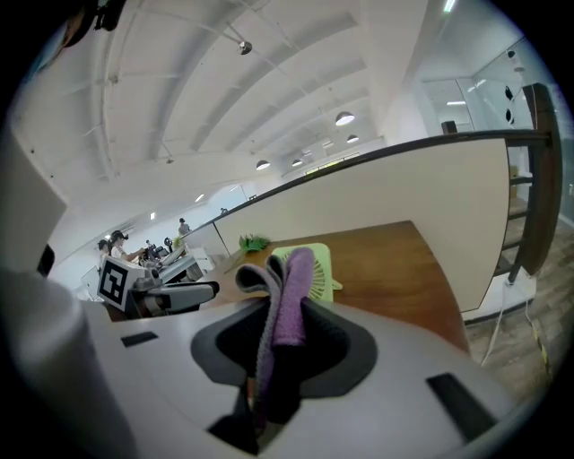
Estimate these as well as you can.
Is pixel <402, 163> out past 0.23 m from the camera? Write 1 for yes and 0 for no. 1
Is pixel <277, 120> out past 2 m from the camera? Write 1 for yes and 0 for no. 1
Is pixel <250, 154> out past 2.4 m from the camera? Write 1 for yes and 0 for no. 1
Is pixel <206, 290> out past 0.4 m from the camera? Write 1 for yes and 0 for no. 0
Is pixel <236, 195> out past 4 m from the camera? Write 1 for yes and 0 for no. 1
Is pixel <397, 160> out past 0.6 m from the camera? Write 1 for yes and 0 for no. 0
